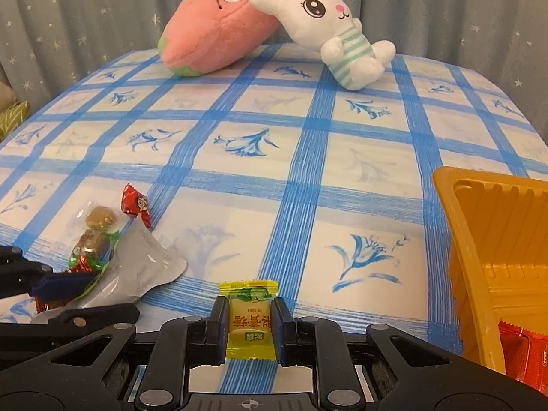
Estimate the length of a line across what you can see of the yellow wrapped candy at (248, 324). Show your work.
Actual size: about 3.7 cm
Opposite edges: (248, 280), (248, 360)
Size in the image = 360 - 280 = 80 px
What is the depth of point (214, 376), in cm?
16.5
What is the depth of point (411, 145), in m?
0.289
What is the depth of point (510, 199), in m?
0.159
